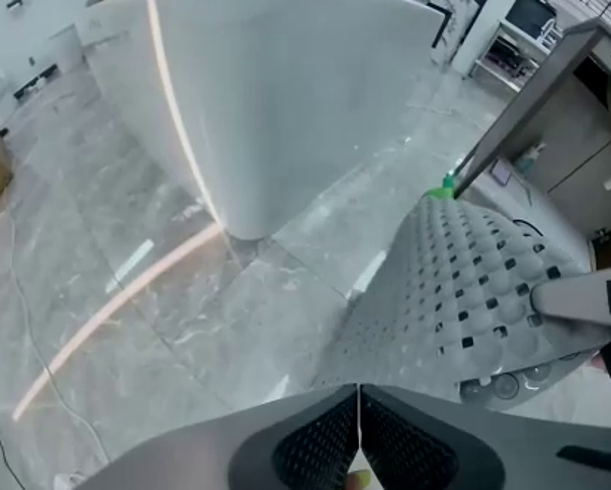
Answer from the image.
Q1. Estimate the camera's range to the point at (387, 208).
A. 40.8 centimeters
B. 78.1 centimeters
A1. B

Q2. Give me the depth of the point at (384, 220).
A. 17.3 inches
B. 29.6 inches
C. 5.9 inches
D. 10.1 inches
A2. B

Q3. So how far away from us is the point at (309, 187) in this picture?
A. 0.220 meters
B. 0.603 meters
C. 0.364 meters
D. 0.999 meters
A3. B

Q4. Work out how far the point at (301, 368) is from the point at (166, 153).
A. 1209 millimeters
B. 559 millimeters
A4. B

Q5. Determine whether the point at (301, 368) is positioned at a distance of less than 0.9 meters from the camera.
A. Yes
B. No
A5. A

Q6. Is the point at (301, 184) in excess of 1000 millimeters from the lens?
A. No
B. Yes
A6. A

